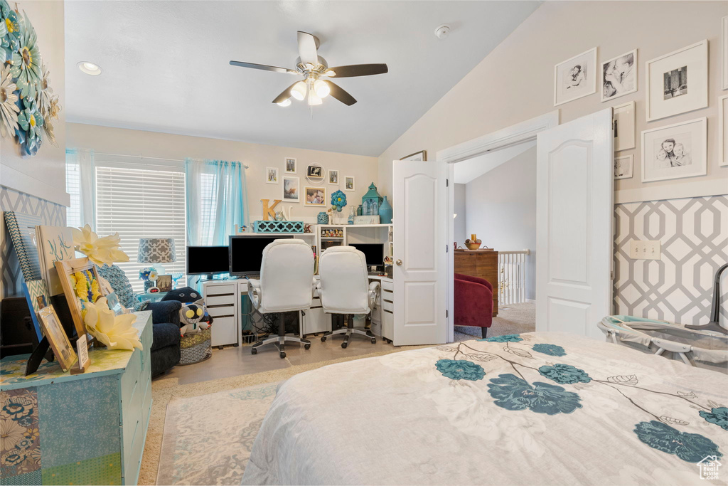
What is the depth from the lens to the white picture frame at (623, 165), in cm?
216.6
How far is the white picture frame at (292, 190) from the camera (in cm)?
460.2
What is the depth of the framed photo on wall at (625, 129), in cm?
215.4
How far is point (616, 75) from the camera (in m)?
2.199
